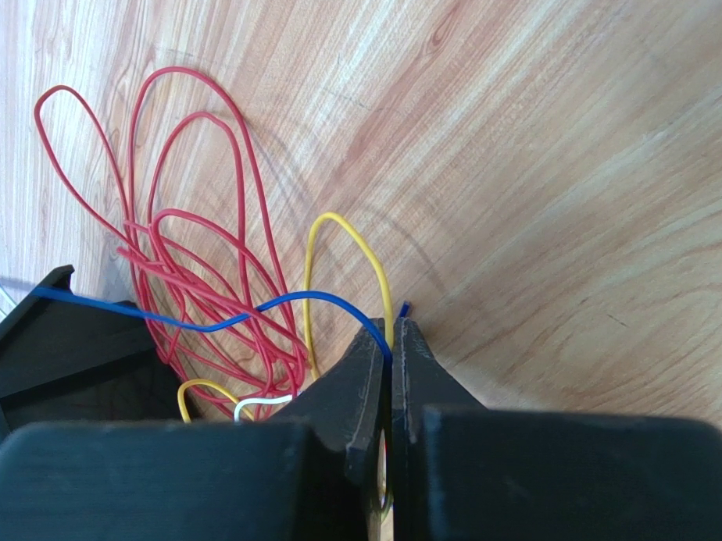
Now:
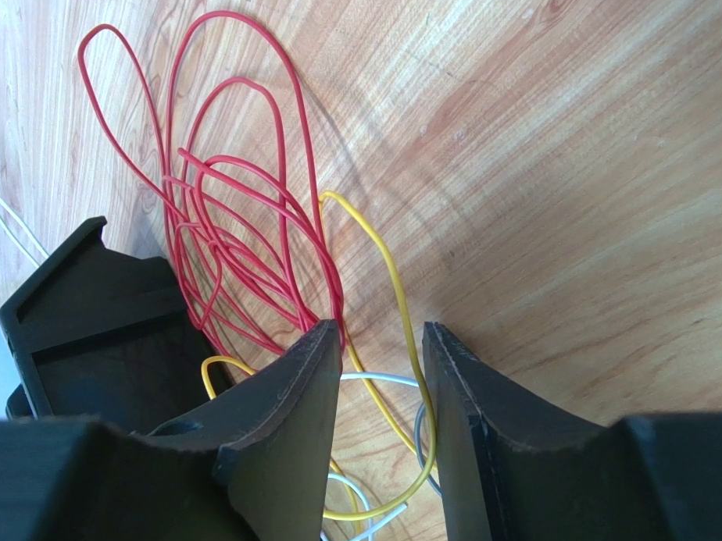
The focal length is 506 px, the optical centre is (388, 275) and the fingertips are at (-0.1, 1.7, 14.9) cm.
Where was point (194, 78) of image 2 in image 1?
[148, 128]
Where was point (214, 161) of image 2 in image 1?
[171, 202]
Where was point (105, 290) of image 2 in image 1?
[73, 334]
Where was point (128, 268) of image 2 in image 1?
[97, 311]
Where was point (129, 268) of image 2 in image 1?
[97, 311]
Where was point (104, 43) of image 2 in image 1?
[64, 103]
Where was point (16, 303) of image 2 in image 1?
out of view
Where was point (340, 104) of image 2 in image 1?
[275, 139]
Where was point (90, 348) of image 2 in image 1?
[59, 391]
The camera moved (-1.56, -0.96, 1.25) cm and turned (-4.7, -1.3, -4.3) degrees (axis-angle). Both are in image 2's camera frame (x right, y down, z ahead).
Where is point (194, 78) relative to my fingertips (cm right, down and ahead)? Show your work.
Match in image 1: (148, 128)
Lens distortion: small
Without the rotation = (148, 128) rotated by (4.7, 1.3, 4.3) degrees = (169, 66)
Disparity in x = 169 − 194 = -25 px
Pixels from centre = 169 − 388 = -219 px
Depth = (focal length × move right − pixels from centre × move ahead) ÷ disparity = (506 × (-1.56) − (-219) × 1.25) ÷ (-25) = (-789.36 − (-273.75)) ÷ (-25) = -515.61 ÷ (-25) = 20.6 cm
Right of the camera = (x − centre x) × depth ÷ focal length = (194 − 388) × 20.6 ÷ 506 = -7.9 cm
Down from the camera = (y − centre y) × depth ÷ focal length = (78 − 275) × 20.6 ÷ 506 = -8.0 cm
From the fingertips = (right, down, depth) − fingertips = (-7.9, -8.0, 20.6) − (-0.1, 1.7, 14.9) = (-7.8, -9.7, 5.7) cm
Would closing now pinch that exact spot? no
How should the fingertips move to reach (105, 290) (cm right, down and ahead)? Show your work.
Match in image 1: (73, 334)
Lens distortion: small
Without the rotation = (73, 334) rotated by (4.7, 1.3, 4.3) degrees = (88, 269)
Disparity in y = 269 − 290 = -21 px
Pixels from centre = 269 − 275 = -6 px
Depth = (focal length × move down − pixels from centre × move ahead) ÷ disparity = (506 × (-0.96) − (-6) × 1.25) ÷ (-21) = (-485.76 − (-7.5)) ÷ (-21) = -478.26 ÷ (-21) = 22.8 cm
Right of the camera ≈ -12.9 cm
Down from the camera ≈ 0.7 cm
From the fingertips = (right, down, depth) − fingertips = (-12.9, 0.7, 22.8) − (-0.1, 1.7, 14.9) = (-12.8, -1.0, 7.9) cm
Would closing now pinch that exact spot? no
